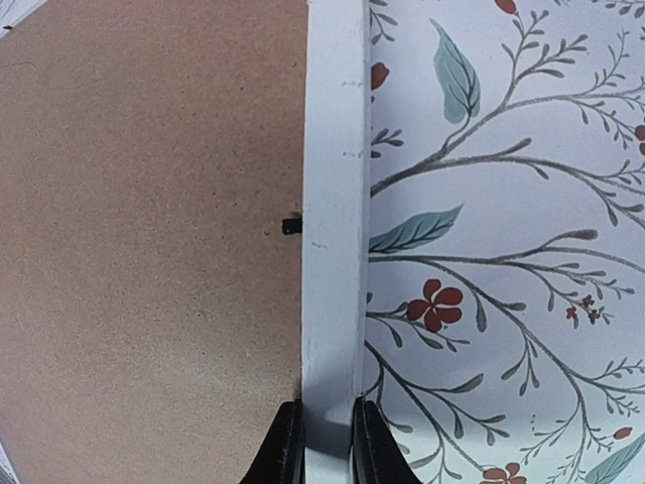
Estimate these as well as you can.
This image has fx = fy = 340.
### Give me the direct distance from point [582, 312] to point [384, 62]. Use mm.
95

### Along the viewing direction, how far away is point [384, 62]? Use mm.
90

### What's the range from the camera to point [373, 354]? Use mm.
99

### Quick one: depth of point [570, 419]? Use mm.
84

